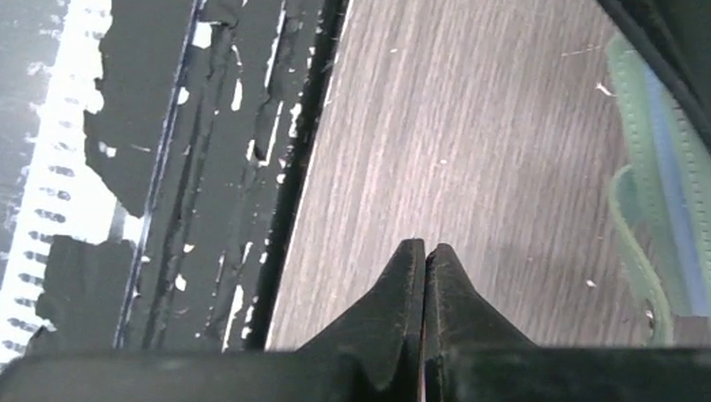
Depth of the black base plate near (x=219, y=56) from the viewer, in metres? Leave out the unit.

0.276

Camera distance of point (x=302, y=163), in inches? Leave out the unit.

10.5

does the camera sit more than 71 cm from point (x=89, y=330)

No

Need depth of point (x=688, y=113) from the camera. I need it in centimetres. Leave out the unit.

10.9

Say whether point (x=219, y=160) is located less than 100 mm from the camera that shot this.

No

